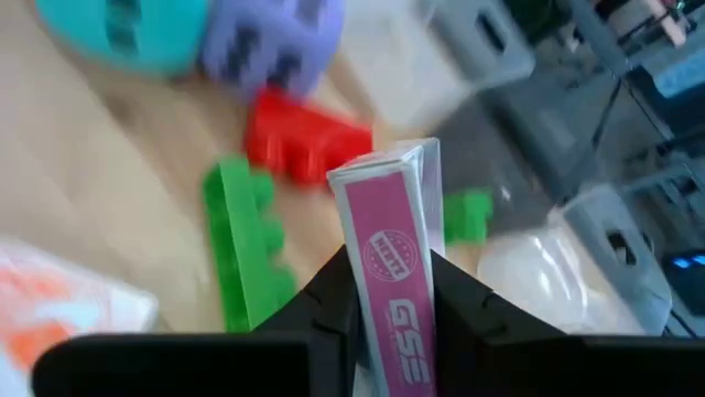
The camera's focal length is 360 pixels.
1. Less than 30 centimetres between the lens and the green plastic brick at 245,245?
Yes.
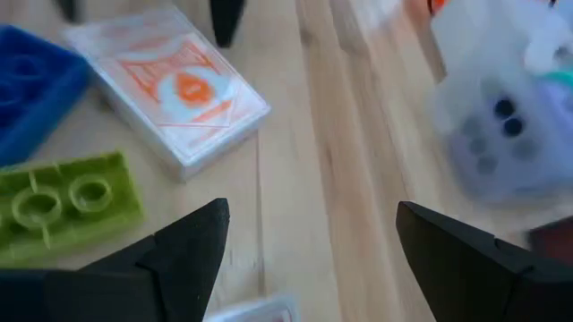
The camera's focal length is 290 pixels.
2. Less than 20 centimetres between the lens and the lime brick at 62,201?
Yes.
